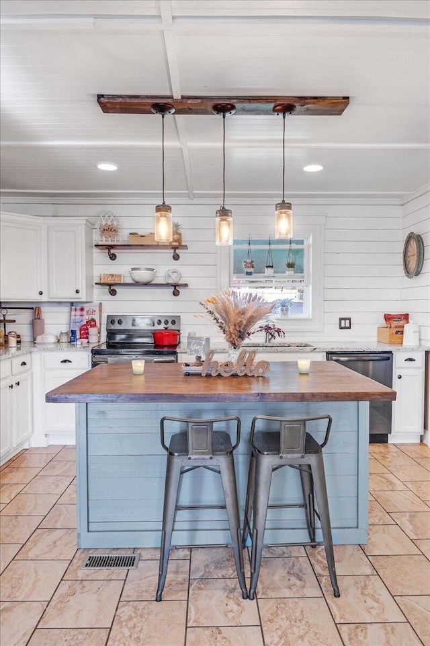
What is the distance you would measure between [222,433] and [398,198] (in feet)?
12.2

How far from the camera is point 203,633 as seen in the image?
1722mm

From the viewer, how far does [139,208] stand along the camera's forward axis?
4.62 metres

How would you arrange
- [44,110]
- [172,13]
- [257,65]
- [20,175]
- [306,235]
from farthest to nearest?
1. [306,235]
2. [20,175]
3. [44,110]
4. [257,65]
5. [172,13]

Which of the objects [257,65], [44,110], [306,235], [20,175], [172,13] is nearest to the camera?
[172,13]

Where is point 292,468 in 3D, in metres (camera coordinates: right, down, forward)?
(0.44, 0.83, 2.34)

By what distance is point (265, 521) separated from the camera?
6.35 feet

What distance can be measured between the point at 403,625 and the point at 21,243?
419 cm

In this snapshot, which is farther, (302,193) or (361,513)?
(302,193)

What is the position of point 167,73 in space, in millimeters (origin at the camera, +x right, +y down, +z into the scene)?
(-250, -1312, 2156)

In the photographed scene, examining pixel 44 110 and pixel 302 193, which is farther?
pixel 302 193

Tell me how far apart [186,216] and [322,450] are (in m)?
3.24

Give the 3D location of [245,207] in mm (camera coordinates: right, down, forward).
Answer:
(346, -1305, 4633)

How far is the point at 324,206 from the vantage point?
466 cm

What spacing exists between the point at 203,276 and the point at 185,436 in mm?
2749

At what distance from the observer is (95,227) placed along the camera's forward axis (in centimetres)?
457

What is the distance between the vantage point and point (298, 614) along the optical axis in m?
1.83

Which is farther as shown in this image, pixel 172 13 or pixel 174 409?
pixel 174 409

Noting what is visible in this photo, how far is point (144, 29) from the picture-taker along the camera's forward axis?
1.81 meters

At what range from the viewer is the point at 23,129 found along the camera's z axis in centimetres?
284

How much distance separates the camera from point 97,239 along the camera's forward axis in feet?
15.0

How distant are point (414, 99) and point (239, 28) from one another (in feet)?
4.10

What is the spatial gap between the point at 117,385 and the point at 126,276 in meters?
2.66
